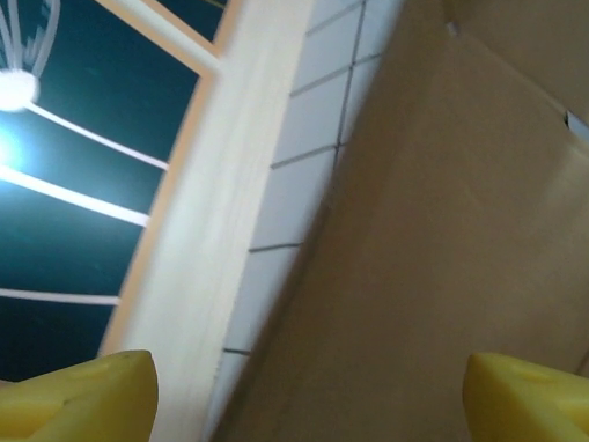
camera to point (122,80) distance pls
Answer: About 0.404 metres
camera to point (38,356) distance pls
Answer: About 0.330 metres
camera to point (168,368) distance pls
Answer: About 0.394 metres
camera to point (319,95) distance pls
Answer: About 0.499 metres
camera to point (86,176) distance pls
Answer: About 0.371 metres
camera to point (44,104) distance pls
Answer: About 0.357 metres
